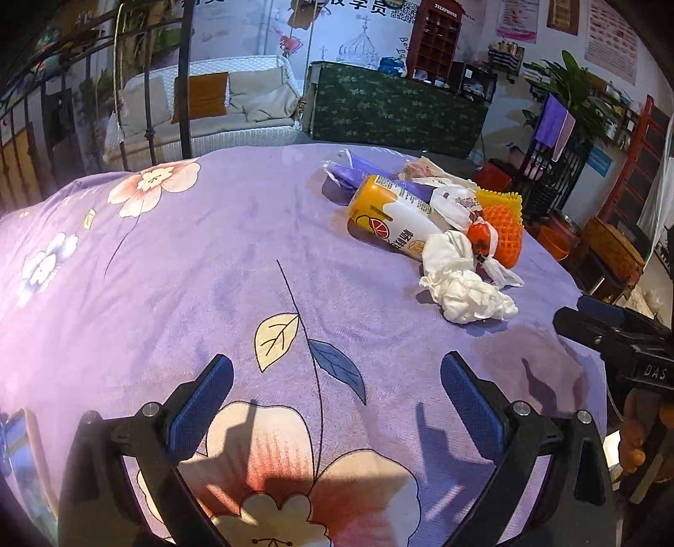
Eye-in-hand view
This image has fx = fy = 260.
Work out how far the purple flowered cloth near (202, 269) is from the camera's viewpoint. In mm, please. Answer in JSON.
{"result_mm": 211}
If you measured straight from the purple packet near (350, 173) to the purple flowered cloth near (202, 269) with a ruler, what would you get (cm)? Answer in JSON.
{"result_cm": 20.7}
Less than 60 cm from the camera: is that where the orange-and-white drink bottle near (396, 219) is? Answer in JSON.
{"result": true}
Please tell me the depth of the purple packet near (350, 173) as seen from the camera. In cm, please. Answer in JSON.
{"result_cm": 30.2}
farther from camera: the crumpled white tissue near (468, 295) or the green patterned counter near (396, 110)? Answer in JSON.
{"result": "green patterned counter"}
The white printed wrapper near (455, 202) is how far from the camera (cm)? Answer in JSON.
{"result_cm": 24.4}
